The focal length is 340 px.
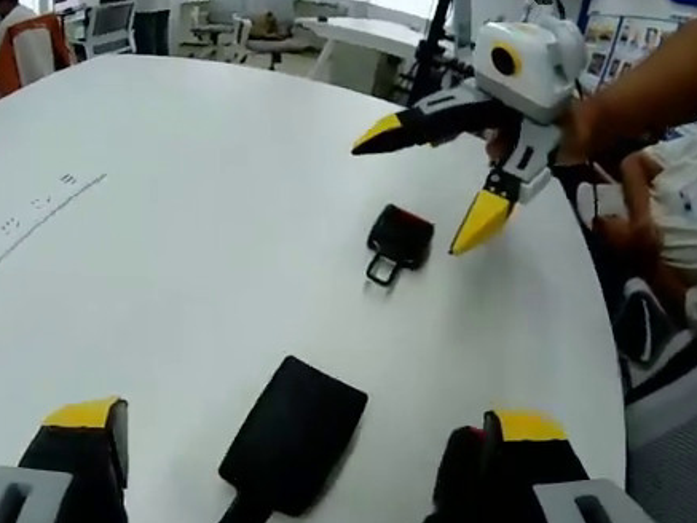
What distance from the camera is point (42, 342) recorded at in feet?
0.51

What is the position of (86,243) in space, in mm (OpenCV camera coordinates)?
(-216, -15, 221)

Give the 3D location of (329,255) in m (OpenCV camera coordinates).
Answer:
(-0.016, -0.005, 0.284)

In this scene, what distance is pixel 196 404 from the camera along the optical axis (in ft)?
0.56

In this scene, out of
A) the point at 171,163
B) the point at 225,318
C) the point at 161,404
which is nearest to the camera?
the point at 161,404

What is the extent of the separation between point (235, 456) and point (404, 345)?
0.468 ft

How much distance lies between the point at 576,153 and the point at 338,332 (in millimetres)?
238

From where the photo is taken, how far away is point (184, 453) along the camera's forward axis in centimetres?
14.8

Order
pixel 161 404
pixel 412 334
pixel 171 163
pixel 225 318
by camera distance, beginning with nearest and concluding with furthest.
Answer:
pixel 161 404
pixel 225 318
pixel 412 334
pixel 171 163

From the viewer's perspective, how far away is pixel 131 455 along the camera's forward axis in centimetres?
13.5

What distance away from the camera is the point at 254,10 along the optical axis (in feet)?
8.52

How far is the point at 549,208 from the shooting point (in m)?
0.49

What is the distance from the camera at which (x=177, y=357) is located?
0.19 metres

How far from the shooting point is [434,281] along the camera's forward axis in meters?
0.29

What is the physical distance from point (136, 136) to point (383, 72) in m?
2.51

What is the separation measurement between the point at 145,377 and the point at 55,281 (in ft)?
0.39

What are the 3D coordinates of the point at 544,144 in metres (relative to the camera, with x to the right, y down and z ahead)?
(0.148, -0.084, 0.211)

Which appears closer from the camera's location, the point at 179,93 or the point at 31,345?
the point at 31,345

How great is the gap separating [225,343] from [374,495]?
0.13 m

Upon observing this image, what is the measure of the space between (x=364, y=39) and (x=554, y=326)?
6.864 feet

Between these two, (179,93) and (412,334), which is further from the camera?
(179,93)

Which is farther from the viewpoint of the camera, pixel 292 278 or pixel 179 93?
pixel 179 93

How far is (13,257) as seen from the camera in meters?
0.18
